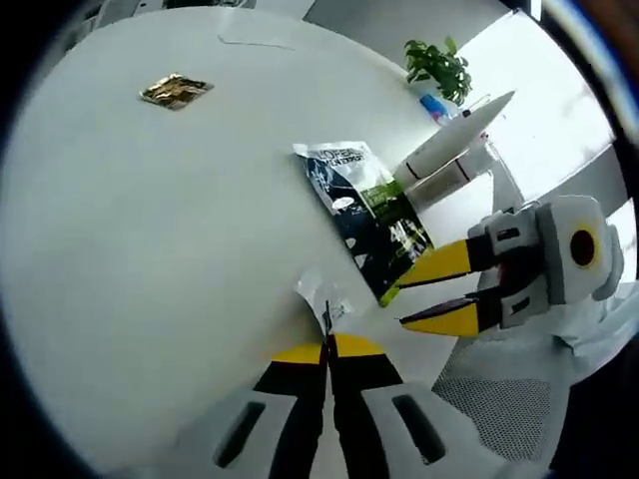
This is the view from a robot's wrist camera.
- How far into the scene is point (x=320, y=312), counting from the camera? I need it in centimetres. Just the number.
= 13.2
- Quick check: how far is point (x=189, y=155) from point (x=201, y=213)? I need it in centimetres. Just the number.
= 5.3
- Given point (x=439, y=238) and point (x=201, y=213), return the one farther from the camera.
= point (x=439, y=238)
